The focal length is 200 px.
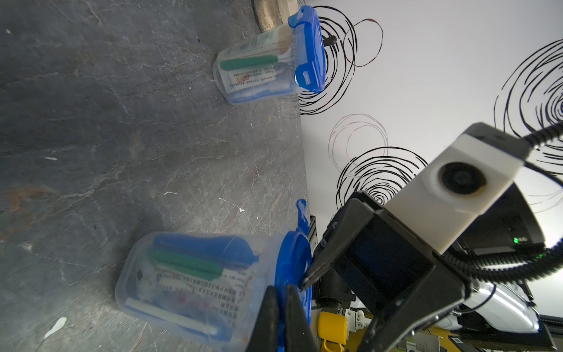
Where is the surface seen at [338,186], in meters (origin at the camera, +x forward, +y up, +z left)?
(0.721, -0.029, -0.215)

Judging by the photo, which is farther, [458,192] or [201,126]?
[201,126]

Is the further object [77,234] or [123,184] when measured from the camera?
[123,184]

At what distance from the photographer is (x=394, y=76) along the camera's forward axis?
60.2cm

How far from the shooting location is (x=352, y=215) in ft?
0.49

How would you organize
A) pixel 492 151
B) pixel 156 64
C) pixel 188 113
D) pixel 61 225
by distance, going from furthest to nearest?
1. pixel 188 113
2. pixel 156 64
3. pixel 61 225
4. pixel 492 151

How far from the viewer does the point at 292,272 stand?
11.3 cm

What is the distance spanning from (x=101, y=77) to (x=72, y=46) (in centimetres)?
2.2

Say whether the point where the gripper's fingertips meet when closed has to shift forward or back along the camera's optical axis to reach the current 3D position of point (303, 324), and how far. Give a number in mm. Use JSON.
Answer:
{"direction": "back", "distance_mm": 29}

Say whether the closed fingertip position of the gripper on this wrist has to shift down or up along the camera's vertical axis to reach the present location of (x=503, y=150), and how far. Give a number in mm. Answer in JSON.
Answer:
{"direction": "up", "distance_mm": 64}

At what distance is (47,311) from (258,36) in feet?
1.02

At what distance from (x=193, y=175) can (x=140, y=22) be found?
15.1 centimetres

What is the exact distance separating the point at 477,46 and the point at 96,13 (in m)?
0.80

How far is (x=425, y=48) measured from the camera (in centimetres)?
56.5

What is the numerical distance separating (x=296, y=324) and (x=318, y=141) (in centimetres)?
68.7

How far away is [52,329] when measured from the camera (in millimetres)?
128

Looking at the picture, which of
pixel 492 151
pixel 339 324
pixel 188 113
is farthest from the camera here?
pixel 339 324

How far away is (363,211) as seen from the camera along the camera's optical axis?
0.499 ft

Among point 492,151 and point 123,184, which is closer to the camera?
point 492,151

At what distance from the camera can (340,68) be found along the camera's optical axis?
65.2cm

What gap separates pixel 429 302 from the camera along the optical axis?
116 mm

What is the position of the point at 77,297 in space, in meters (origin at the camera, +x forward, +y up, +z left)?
(0.140, -0.080, 0.144)

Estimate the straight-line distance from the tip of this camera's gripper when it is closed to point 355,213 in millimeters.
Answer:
84

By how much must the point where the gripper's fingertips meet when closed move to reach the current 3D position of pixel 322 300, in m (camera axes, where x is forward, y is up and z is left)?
(0.345, -0.207, -0.097)

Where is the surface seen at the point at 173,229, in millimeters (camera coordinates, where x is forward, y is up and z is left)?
(212, -52, 115)

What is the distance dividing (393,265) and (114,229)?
225 millimetres

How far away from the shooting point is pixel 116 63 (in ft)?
0.56
